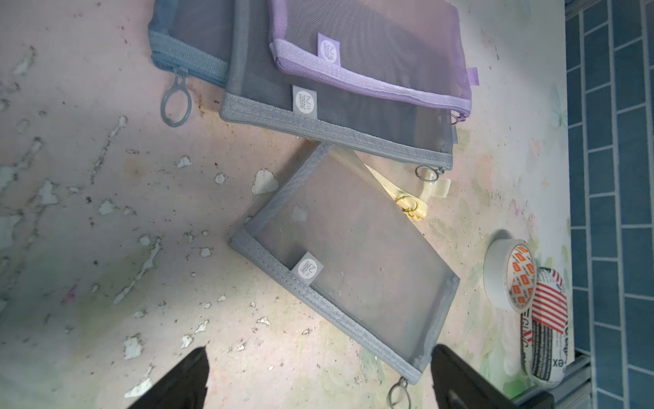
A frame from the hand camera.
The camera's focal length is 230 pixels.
The lilac pouch at column 393, row 47 sideways from the fingers: how far? A rough figure will do. The lateral shift required before the jaws line up with the lilac pouch at column 393, row 47 is 3 in right.
how far sideways is the grey pouch at column 375, row 280 from the tool tip
A rough figure will do. For the fingers to line up with the grey pouch at column 375, row 280, the hand should shift 2 in right.
Report the distance the grey pouch at column 375, row 280 lies ahead of the fingertips along the gripper's heading. A rough figure will do. Counting only the direction the gripper points, the grey pouch at column 375, row 280 is ahead of the jaw tips by 4 in.
How far is it, along the gripper's heading, from the fingertips to the lilac pouch at column 393, row 47? A rough figure will do. In the pointing direction, the distance still to close between the jaws and the lilac pouch at column 393, row 47 is 8 in.
